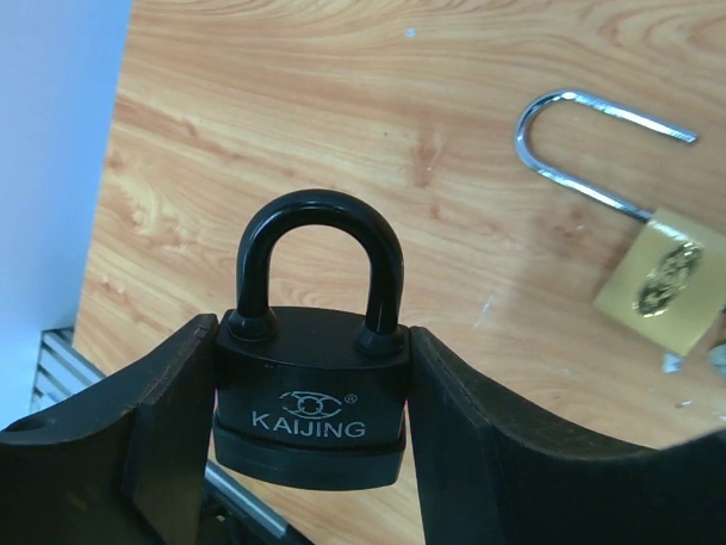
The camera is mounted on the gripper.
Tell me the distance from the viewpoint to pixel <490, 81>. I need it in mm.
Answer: Close to 299 mm.
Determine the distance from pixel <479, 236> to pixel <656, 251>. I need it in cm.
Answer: Straight line: 8.9 cm.
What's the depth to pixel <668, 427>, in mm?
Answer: The depth is 267 mm.
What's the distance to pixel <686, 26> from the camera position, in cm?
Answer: Estimated at 25.4 cm.
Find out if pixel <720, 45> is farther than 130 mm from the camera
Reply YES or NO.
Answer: YES
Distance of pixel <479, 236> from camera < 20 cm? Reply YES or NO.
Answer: NO
